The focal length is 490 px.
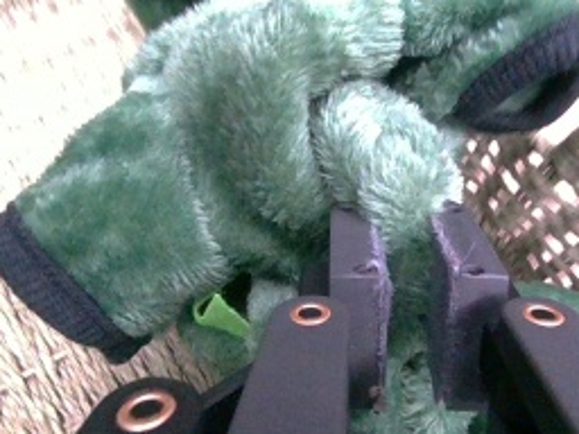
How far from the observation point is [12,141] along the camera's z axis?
0.22 m

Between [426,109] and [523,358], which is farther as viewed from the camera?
[426,109]

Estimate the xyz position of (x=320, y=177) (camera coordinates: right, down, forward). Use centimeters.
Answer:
(0.6, -0.8, 9.8)

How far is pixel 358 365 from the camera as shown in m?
0.08

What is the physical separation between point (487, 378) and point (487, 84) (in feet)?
0.17

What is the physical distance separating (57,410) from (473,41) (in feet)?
0.61

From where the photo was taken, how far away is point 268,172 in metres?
0.10

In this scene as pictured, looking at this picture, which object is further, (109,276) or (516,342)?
(109,276)

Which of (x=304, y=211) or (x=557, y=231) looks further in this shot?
(x=557, y=231)

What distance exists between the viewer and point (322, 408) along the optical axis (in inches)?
2.16

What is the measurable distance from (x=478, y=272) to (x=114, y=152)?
7.6 cm

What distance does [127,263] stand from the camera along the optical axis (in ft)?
0.34

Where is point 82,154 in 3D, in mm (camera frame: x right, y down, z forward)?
(-44, -13, 111)

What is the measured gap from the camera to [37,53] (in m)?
0.24

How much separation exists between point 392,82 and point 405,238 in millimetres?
32

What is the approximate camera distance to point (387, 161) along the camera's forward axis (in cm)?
9.1

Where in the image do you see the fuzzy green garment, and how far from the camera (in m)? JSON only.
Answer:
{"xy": [258, 127], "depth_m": 0.093}

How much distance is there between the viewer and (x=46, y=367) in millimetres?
194

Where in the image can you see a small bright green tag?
[218,315]
